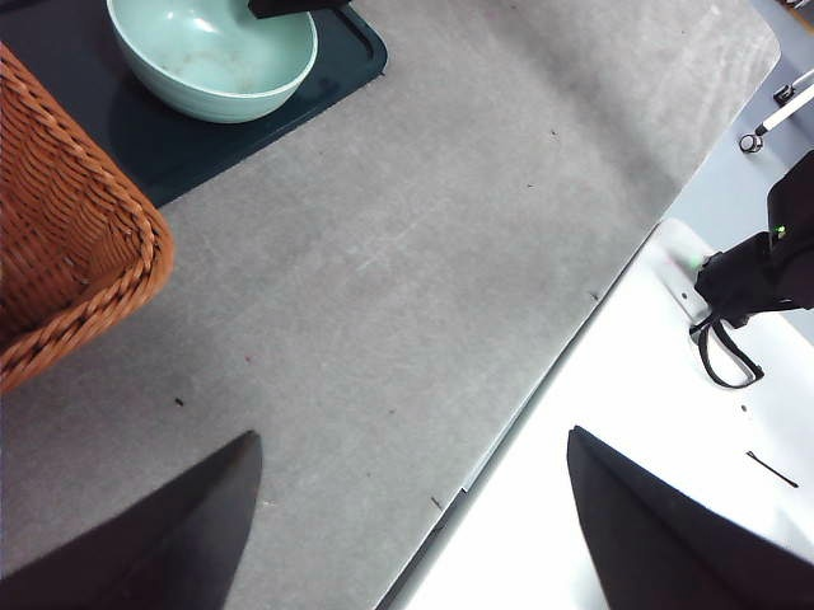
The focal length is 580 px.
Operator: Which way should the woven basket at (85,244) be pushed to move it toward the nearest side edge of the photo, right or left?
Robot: Left.
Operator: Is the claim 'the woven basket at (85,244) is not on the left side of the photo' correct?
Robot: No.
